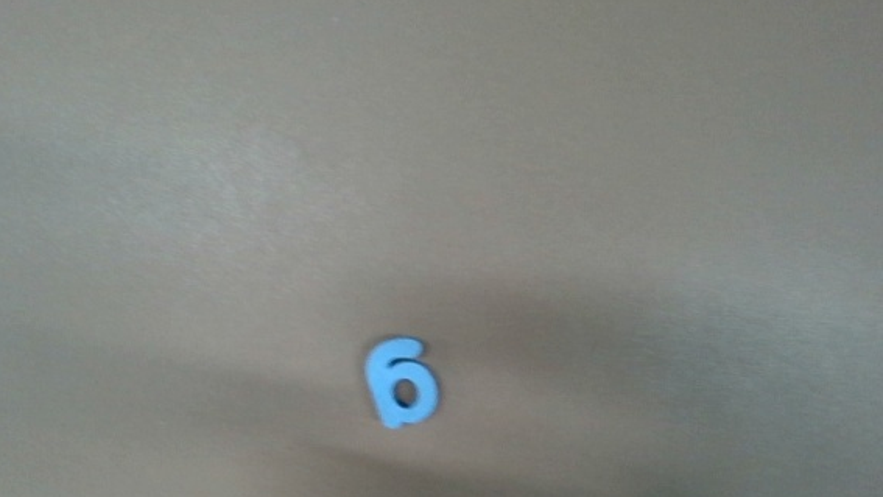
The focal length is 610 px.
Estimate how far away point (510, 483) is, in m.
0.241
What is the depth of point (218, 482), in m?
0.247
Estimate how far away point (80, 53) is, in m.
0.230
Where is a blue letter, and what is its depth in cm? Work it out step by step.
Position in the image: (393, 363)
Edge pixels: (385, 340), (417, 423)
Span in pixels = √((417 - 385)² + (423 - 340)²) = 89 px
True span ≈ 3.4 cm
Depth = focal length · true span / span in pixels = 610 · 3.4 / 89 = 23.3 cm
